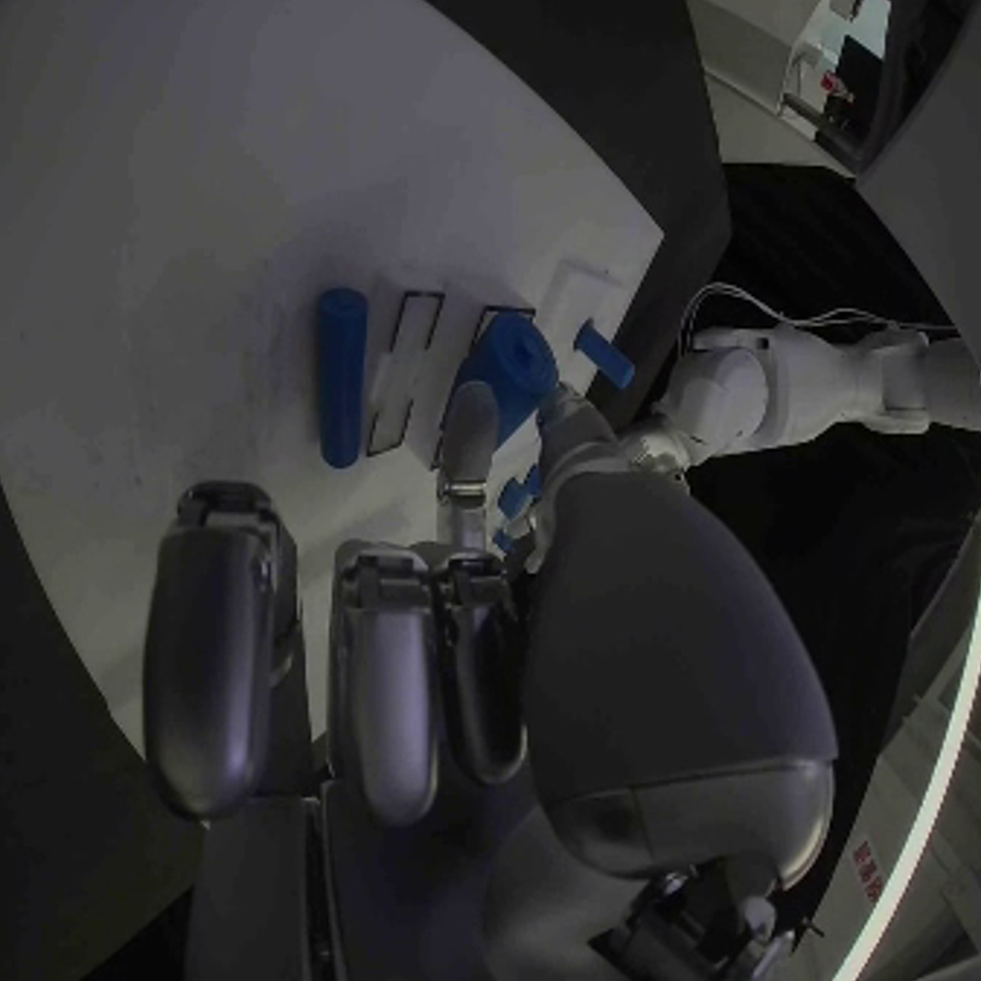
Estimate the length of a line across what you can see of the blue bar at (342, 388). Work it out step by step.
Physical size ~ 5.1 cm
Endpoints: (342, 286), (342, 467)
Size in pixels = 467 - 286 = 181 px
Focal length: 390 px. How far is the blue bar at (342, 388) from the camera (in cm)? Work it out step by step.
Depth = focal length * physical size / size in pixels = 390 * 5.1 / 181 = 11.0 cm
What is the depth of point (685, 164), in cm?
24.9
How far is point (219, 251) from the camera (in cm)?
6.9
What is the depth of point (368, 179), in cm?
9.0
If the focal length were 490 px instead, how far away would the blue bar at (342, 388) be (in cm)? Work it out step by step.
Depth = focal length * physical size / size in pixels = 490 * 5.1 / 181 = 13.8 cm
